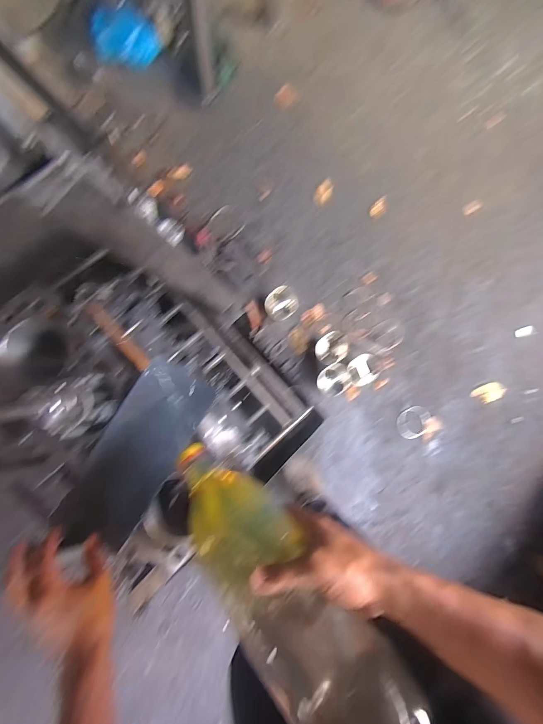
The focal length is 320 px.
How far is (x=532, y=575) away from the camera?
3.579 ft

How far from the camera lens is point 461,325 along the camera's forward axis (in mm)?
1128

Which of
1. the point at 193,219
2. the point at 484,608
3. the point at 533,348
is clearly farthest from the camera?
the point at 533,348

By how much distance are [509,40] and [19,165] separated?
1.913 m

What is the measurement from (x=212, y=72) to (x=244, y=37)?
0.752ft

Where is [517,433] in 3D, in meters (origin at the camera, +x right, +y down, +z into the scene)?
(0.873, 0.254, 1.132)

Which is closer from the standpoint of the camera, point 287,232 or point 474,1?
point 287,232

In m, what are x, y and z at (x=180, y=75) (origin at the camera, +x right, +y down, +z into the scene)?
(-0.285, -0.900, 1.003)

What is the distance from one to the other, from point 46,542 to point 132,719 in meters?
0.937

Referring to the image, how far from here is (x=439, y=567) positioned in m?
1.039

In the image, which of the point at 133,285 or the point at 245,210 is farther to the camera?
the point at 245,210

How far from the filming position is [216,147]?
1.052 m

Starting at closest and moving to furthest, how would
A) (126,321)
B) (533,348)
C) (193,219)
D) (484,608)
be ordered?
1. (484,608)
2. (126,321)
3. (193,219)
4. (533,348)

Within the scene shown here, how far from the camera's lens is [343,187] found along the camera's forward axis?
111.0 cm

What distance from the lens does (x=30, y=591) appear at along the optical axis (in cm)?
37.3

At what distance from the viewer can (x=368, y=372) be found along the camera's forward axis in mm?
1015

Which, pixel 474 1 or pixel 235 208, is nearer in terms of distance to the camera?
pixel 235 208

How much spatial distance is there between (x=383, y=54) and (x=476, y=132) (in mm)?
437

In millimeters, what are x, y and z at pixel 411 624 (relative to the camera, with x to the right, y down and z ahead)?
(123, 231, 281)

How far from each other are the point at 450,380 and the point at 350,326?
1.311ft

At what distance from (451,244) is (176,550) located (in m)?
1.294

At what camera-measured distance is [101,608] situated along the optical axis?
377mm

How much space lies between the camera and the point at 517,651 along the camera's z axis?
0.246 metres
